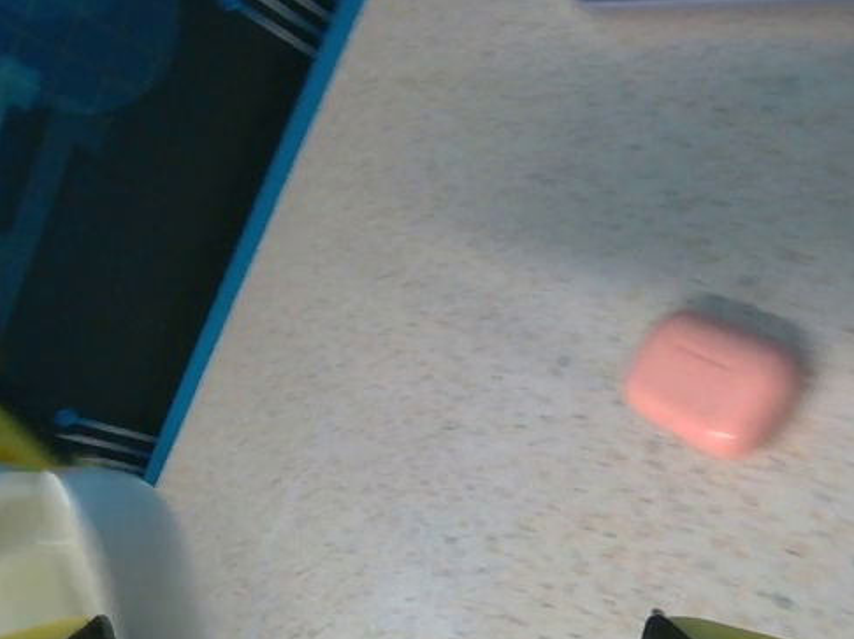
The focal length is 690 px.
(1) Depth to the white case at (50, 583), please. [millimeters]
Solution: 106 millimeters.
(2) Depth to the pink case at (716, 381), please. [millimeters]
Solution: 239 millimeters.
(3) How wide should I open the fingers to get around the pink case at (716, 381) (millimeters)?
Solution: 56 millimeters.
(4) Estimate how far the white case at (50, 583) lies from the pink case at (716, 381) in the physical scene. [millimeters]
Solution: 219 millimeters.
